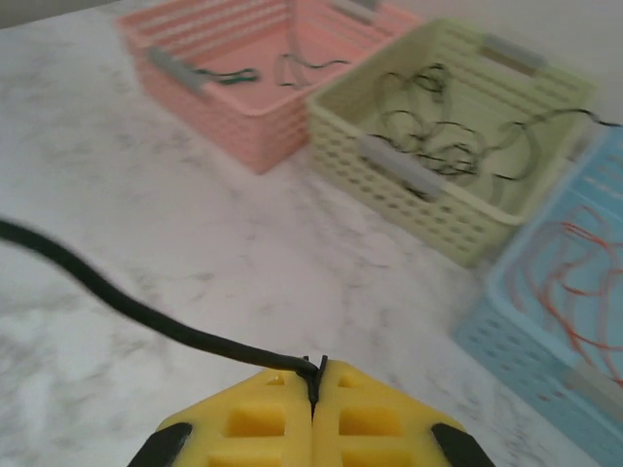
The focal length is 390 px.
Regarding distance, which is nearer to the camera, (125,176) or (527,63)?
(125,176)

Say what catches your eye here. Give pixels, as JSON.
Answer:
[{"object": "cable", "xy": [127, 302]}]

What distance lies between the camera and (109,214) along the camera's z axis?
1.117 feet

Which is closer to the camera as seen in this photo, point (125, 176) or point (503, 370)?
point (503, 370)

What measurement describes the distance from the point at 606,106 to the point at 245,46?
1.512ft

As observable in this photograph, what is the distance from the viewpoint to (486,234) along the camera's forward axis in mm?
309

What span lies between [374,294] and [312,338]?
0.220ft

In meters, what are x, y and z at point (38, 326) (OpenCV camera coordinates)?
(-0.197, 0.065, 0.275)

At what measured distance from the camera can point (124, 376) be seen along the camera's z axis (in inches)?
10.33

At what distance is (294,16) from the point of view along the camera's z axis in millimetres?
551

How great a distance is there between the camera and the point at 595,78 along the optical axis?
44.2 centimetres

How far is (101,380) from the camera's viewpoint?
25.9cm

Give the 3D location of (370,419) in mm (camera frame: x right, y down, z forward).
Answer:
(11, 35, 72)

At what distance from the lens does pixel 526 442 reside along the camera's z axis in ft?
0.886

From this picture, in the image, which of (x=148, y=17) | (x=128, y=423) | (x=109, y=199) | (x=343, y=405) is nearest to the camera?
(x=343, y=405)

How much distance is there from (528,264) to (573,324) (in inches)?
2.50

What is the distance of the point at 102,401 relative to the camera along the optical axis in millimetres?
251

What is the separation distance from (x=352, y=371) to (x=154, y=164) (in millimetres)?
357
